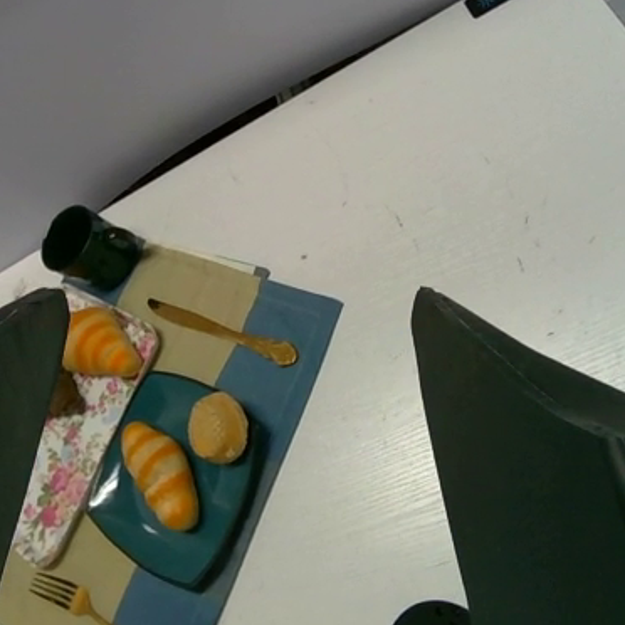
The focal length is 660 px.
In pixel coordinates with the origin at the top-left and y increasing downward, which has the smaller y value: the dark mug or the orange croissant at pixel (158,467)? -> the dark mug
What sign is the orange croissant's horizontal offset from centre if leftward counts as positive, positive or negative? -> positive
